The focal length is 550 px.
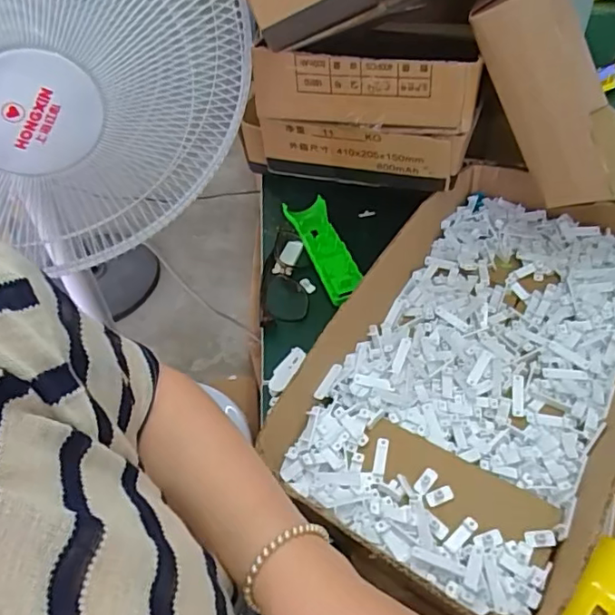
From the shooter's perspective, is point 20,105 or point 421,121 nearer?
point 20,105

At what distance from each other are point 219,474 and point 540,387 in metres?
0.299

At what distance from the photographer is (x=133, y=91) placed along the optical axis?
535mm

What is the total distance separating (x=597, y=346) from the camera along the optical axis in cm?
50.9

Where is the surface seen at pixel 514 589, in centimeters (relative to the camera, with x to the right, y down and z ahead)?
(13.9, 18.4, 39.2)

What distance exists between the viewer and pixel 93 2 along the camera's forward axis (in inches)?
16.80

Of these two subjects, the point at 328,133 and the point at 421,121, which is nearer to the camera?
the point at 421,121

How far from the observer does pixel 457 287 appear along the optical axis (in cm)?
58.1

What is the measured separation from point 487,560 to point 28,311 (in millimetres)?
342

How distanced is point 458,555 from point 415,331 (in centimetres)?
20.4

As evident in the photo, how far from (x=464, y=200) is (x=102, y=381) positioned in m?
0.467

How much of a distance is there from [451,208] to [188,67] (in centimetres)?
32.2

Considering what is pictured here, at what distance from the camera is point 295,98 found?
19.97 inches

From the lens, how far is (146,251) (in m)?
1.499

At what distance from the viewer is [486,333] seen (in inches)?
21.16

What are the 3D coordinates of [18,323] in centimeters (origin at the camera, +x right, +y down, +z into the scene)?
(-13.3, 0.5, 25.7)

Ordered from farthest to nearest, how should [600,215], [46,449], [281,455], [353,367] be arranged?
[600,215] → [353,367] → [281,455] → [46,449]

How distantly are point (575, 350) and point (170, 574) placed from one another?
0.401 m

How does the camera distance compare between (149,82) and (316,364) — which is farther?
(149,82)

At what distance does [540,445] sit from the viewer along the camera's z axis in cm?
46.0

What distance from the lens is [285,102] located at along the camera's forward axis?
1.682 ft

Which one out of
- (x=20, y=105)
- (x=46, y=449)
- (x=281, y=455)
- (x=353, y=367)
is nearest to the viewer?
(x=46, y=449)

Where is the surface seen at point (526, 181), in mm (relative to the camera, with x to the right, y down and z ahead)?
(245, -144, 597)
